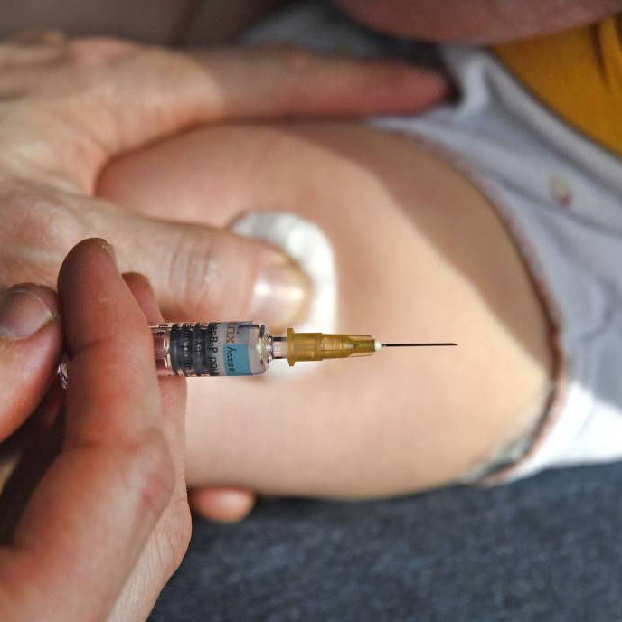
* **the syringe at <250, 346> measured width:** 1.1 cm
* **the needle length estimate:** 1.6 cm
